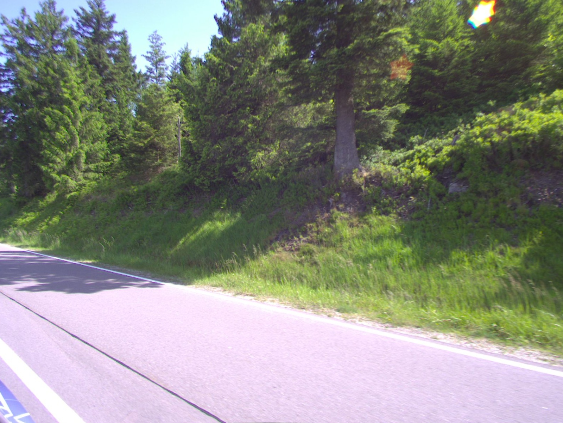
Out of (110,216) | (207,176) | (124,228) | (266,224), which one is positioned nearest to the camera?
(266,224)

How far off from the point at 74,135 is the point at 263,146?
18.7m

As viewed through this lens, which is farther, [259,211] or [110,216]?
[110,216]

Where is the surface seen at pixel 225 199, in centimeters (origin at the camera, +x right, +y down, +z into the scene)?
(-227, -47, 1401)

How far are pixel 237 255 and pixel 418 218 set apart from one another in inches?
208

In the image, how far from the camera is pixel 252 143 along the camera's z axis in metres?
14.7

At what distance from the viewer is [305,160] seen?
12712 millimetres

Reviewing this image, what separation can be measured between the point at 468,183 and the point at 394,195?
1815 mm

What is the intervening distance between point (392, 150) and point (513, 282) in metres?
6.94

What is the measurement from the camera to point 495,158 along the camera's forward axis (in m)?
8.55

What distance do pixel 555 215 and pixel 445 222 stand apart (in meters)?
2.05

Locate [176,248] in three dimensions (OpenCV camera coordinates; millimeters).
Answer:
(-3925, 1345, 13050)

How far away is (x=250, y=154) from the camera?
1474 centimetres

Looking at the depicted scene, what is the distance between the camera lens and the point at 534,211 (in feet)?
24.2

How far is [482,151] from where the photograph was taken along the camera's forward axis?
8509mm

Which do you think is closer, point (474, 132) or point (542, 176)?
point (542, 176)

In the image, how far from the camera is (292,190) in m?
11.8

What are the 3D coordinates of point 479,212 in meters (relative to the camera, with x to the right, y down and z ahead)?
(4.44, 0.02, 8.02)

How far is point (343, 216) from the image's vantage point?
1008 cm

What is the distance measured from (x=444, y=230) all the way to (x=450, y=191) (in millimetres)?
1174

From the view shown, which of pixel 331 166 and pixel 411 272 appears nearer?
pixel 411 272

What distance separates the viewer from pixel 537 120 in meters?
7.94

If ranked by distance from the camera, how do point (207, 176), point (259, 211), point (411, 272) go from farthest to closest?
point (207, 176) > point (259, 211) > point (411, 272)
